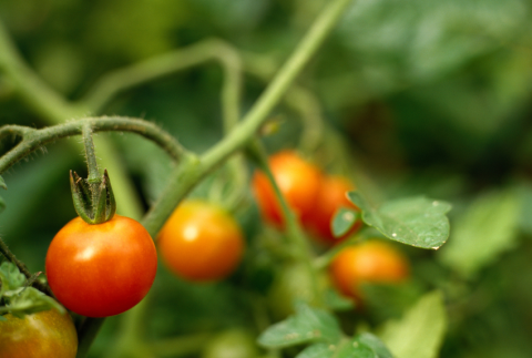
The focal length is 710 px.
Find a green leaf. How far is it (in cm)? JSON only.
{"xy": [408, 220], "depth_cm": 20.9}
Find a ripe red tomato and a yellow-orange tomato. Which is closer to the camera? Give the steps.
Ripe red tomato: at (101, 266), depth ≈ 17.3 cm
Yellow-orange tomato: at (201, 242), depth ≈ 25.1 cm
Depths: 17.3 < 25.1
Closer to the camera: ripe red tomato
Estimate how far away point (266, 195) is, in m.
0.28
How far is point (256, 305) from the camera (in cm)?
26.9
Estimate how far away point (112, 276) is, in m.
0.17
